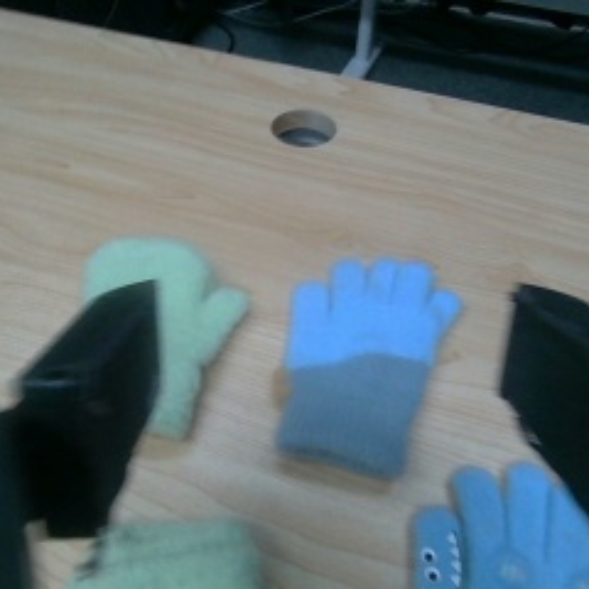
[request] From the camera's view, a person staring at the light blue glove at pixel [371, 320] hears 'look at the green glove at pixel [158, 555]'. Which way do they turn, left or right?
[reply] left
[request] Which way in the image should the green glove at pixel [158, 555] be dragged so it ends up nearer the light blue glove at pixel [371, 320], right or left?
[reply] right
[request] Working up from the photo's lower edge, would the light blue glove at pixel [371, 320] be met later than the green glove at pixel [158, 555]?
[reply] yes
